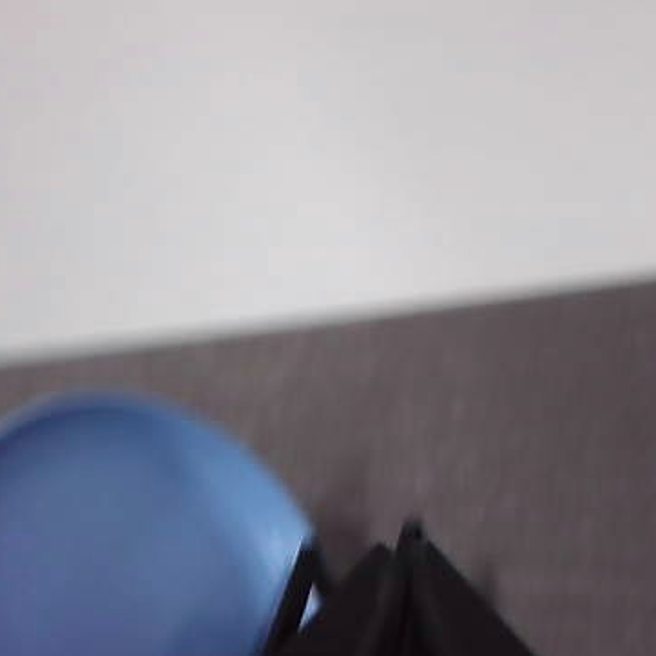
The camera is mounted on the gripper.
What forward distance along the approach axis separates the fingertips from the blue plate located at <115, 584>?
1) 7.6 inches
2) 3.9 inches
1)
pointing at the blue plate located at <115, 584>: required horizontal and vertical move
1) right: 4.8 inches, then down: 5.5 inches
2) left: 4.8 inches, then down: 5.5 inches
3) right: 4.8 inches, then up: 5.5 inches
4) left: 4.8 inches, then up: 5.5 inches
2)
